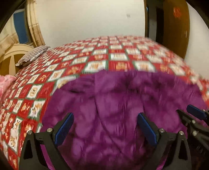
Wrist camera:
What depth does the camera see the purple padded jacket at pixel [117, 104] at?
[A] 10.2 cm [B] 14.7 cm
B
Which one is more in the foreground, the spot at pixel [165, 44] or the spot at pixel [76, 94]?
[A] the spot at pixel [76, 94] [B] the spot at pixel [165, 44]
A
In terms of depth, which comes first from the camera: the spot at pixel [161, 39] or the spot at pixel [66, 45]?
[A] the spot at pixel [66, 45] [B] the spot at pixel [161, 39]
A
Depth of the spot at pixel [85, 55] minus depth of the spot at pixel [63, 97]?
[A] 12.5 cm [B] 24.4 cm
B
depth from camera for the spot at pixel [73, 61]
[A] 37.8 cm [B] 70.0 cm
A
